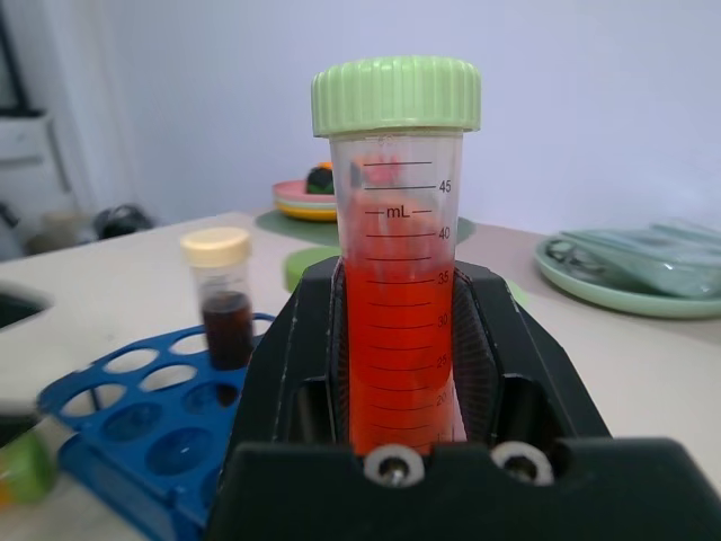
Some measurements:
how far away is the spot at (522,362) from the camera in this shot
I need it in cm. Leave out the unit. 6.5
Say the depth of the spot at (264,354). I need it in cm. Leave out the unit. 6.7
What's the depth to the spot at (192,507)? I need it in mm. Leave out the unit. 160
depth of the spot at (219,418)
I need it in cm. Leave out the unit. 20.7
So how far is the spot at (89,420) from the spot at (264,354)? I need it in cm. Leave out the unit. 18.8
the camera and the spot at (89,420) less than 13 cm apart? No
